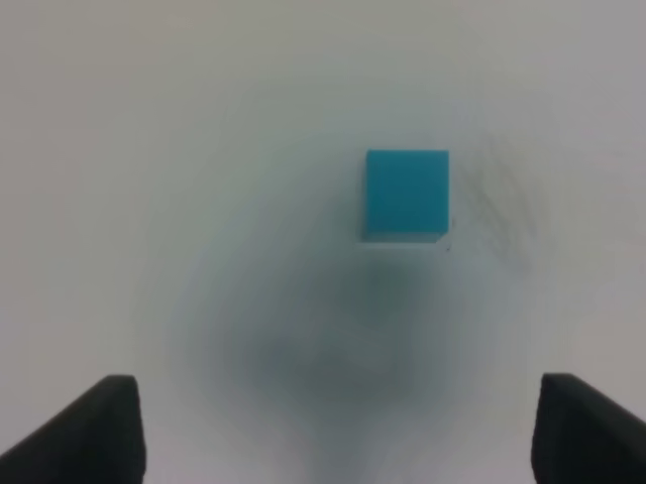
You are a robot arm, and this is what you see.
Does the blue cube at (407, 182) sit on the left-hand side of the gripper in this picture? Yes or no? no
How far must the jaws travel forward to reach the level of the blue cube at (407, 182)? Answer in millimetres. 181mm
